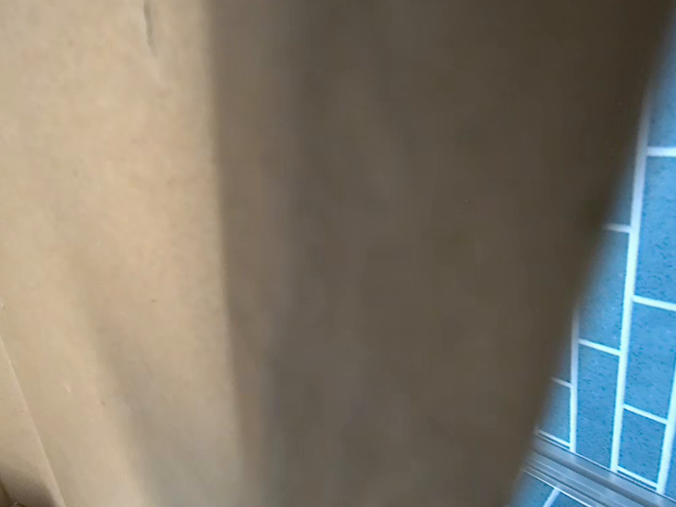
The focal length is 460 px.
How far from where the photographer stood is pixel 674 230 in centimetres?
39.5

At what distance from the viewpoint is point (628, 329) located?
460mm

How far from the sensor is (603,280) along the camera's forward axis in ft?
1.484

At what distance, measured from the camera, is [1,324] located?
16.2cm

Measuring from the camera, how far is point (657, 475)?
519 mm

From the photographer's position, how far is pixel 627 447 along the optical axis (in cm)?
52.6

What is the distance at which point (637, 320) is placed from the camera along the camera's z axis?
0.449m

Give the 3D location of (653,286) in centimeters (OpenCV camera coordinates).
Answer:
(25.8, 2.7, 42.7)

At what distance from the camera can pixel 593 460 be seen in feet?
1.862

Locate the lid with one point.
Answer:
(383, 205)
